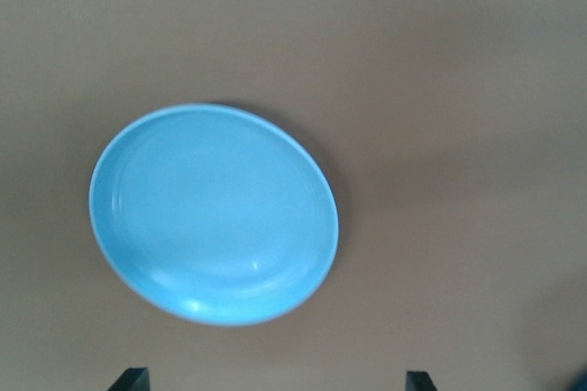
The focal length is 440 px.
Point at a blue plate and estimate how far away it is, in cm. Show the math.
Position in the image: (213, 212)
Opposite edges: (100, 157), (327, 271)
Size in the image = √((327 - 100)² + (271 - 157)²) = 254 px
Physical size ≈ 20.3 cm
Distance = focal length · physical size / size in the image = 440 · 20.3 / 254 = 35.2 cm
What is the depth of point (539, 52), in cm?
30.0
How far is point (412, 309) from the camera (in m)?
0.415
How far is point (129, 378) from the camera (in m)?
0.138
